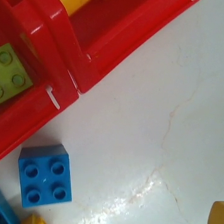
Question: Which is the far one, pixel [163, 181] or pixel [28, 88]? Format: JSON
Answer: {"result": "pixel [163, 181]"}

Question: Who is nearer to the camera, pixel [73, 176] or pixel [9, 81]? Format: JSON
Answer: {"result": "pixel [9, 81]"}

Question: How far away does pixel [91, 154] sit from the point where this was shot (inches)? Format: JSON
Answer: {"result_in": 7.8}

Question: Going by depth from the camera, is pixel [104, 195] the nearer one relative to pixel [64, 50]? Format: JSON
Answer: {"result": false}

Question: Between pixel [28, 88] and pixel [9, 81], how far is it (inches)? Format: JSON
Answer: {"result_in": 0.5}

Question: Next, the distance between pixel [73, 176] and pixel [104, 195]. Report lengths in inches. Format: JSON
Answer: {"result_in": 1.2}

